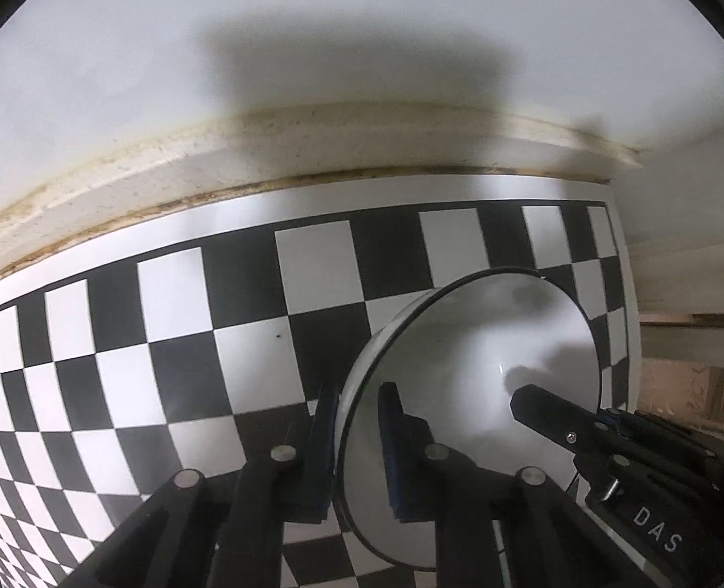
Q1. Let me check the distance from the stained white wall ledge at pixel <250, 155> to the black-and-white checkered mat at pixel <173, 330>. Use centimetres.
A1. 10.1 centimetres

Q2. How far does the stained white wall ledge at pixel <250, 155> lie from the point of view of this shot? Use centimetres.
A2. 15.1 centimetres

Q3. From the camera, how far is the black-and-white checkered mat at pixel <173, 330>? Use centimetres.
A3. 14.2 centimetres

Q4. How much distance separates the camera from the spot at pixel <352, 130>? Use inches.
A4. 6.1 inches

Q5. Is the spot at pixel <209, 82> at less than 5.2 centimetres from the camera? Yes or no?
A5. No

